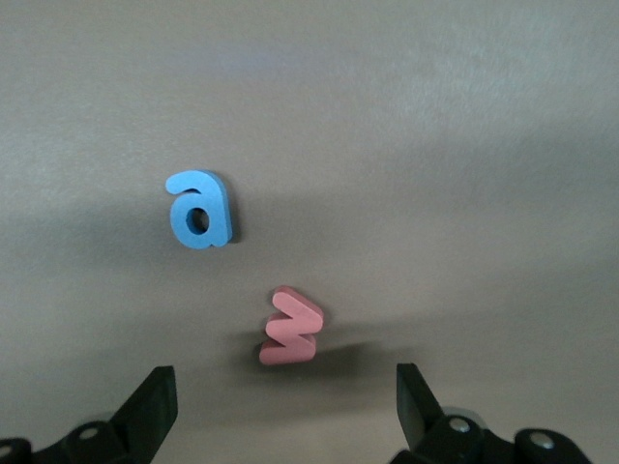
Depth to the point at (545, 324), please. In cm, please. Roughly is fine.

17

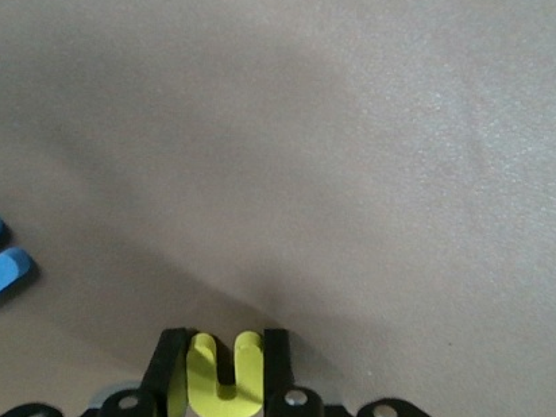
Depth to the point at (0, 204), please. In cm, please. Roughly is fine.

15

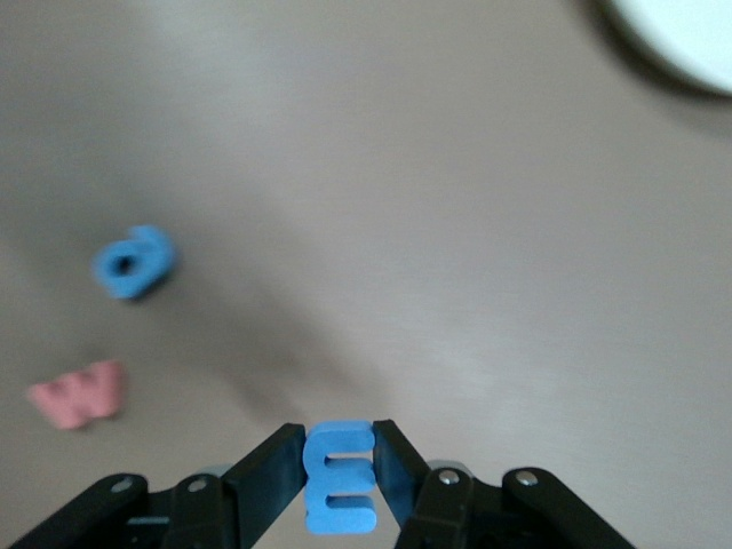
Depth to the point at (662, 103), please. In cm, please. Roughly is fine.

24

